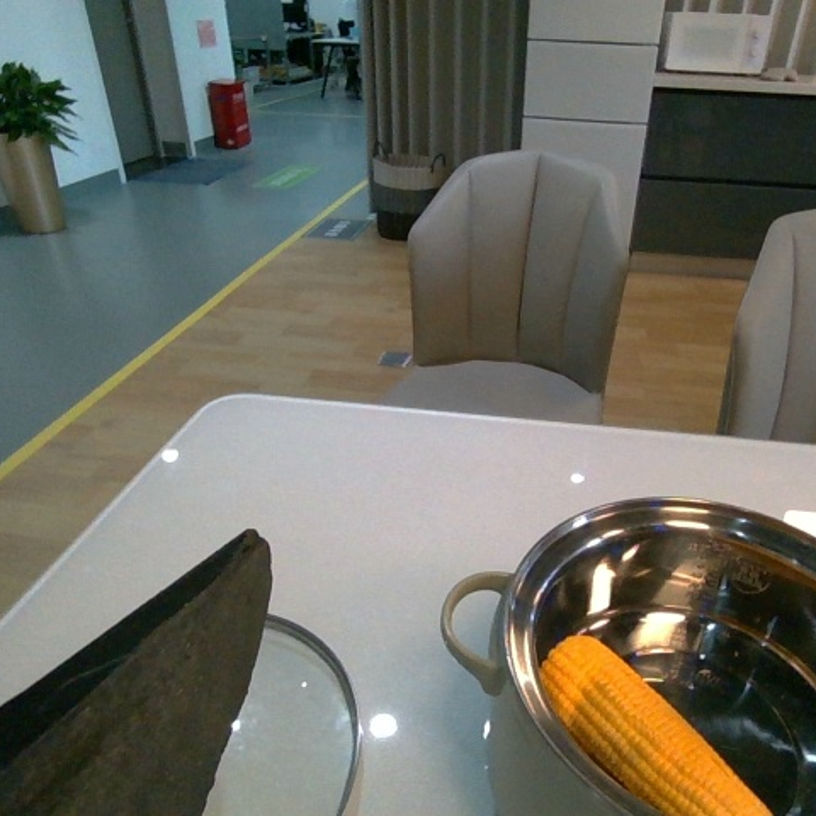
Input: By how much should the gripper move forward to bring its tips level with the corn at column 648, row 733?
Output: 137 millimetres forward.
Input: Say whether the arm needs to shift left or right to align with the corn at column 648, row 733.
Output: Pretty sure it's right.
Input: In the camera on the hand, the corn at column 648, row 733 is how much up or down from the gripper center line?
Output: I'd say 237 millimetres down.
